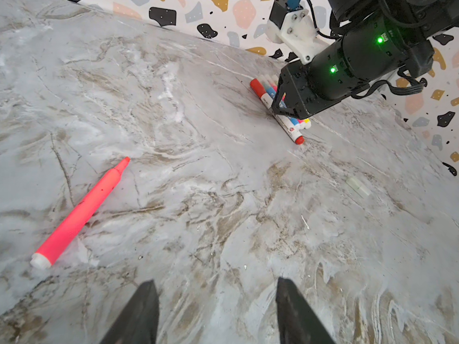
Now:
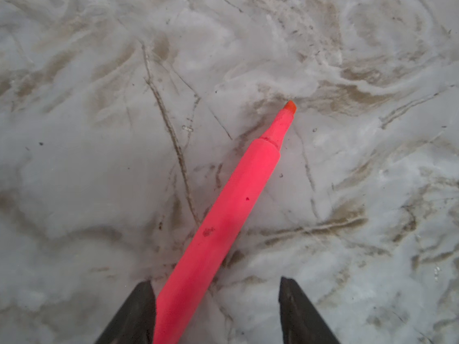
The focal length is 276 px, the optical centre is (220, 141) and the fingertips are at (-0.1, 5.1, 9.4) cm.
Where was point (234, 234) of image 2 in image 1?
[96, 210]
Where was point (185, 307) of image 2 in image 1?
[64, 242]
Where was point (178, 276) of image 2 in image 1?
[62, 229]
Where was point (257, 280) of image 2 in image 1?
[106, 232]
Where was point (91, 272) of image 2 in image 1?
[9, 231]
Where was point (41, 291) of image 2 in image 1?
out of view
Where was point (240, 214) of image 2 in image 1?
[98, 197]
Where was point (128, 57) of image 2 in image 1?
[42, 137]
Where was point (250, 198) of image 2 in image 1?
[106, 194]
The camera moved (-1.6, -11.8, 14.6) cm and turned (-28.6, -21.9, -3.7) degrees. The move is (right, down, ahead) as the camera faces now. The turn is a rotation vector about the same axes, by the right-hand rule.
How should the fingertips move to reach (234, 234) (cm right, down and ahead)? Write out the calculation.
Same point in image 1: (96, 210)
Lens distortion: small
Without the rotation = (96, 210) rotated by (28.6, 21.9, 3.7) degrees = (211, 63)
Shift in y = 63 - 234 = -171 px
Pixels from centre = 63 - 141 = -78 px
Depth = (focal length * move down - pixels from centre * move ahead) / shift = (276 * (-11.8) - (-78) * 14.6) / (-171) = (-3256.8 - (-1138.8)) / (-171) = -2118 / (-171) = 12.4 cm
Right of the camera: about 0.6 cm
Down from the camera: about 3.9 cm
Offset = (right, down, depth) - fingertips = (0.6, 3.9, 12.4) - (-0.1, 5.1, 9.4) = (0.7, -1.2, 3.0) cm
Would closing now pinch that exact spot? no
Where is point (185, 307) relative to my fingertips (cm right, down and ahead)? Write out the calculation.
Same point in image 1: (64, 242)
Lens distortion: small
Without the rotation = (64, 242) rotated by (28.6, 21.9, 3.7) degrees = (187, 89)
Shift in y = 89 - 307 = -218 px
Pixels from centre = 89 - 141 = -52 px
Depth = (focal length * move down - pixels from centre * move ahead) / shift = (276 * (-11.8) - (-52) * 14.6) / (-218) = (-3256.8 - (-759.2)) / (-218) = -2497.6 / (-218) = 11.5 cm
Right of the camera: about -1.4 cm
Down from the camera: about 6.5 cm
Offset = (right, down, depth) - fingertips = (-1.4, 6.5, 11.5) - (-0.1, 5.1, 9.4) = (-1.3, 1.4, 2.1) cm
Would closing now pinch that exact spot? no
